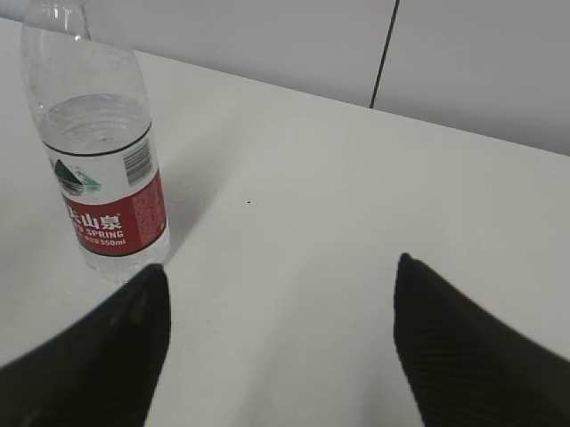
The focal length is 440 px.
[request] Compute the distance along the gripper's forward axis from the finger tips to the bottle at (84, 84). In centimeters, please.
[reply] 13.6 cm.
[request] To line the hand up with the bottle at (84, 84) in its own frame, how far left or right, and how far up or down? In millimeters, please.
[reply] Left by 101 mm, up by 32 mm.
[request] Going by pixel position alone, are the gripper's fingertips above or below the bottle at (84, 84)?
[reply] Below.
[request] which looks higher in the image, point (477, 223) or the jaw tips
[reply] Point (477, 223).
